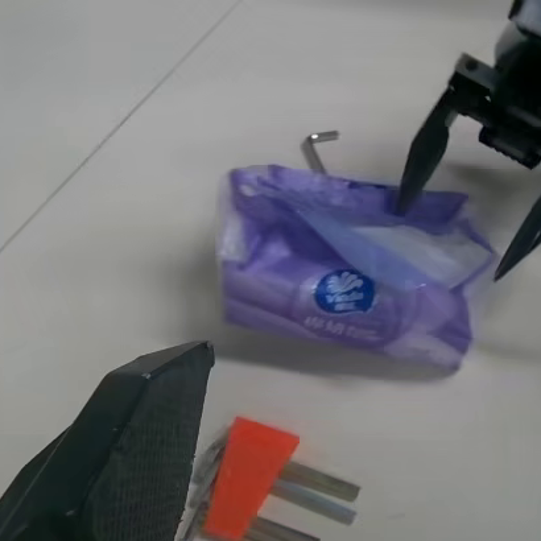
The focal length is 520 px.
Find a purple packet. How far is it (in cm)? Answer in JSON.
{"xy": [319, 260], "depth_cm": 23.9}
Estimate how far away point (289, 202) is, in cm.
25.0
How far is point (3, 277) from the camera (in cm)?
27.4
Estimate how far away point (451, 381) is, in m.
0.250
